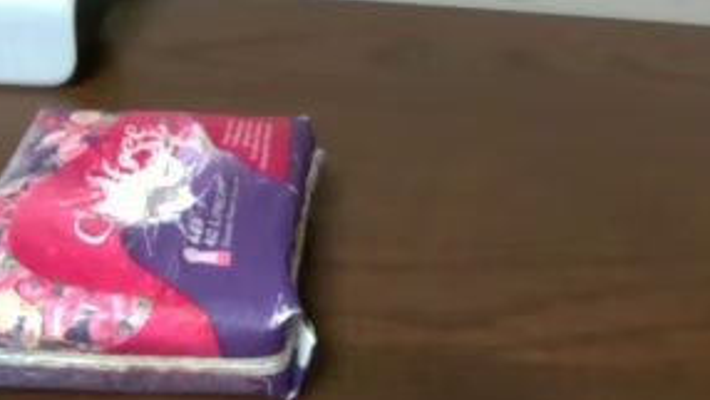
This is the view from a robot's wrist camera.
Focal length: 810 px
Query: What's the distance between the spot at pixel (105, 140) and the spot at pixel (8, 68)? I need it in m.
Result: 0.170 metres.
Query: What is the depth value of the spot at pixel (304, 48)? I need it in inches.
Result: 20.7 inches.
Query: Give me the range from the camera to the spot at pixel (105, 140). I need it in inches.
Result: 13.0 inches.
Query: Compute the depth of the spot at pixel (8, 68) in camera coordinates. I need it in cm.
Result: 46.0 centimetres.
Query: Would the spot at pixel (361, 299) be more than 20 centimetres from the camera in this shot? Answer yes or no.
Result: Yes.
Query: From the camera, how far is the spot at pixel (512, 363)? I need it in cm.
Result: 31.8 centimetres.
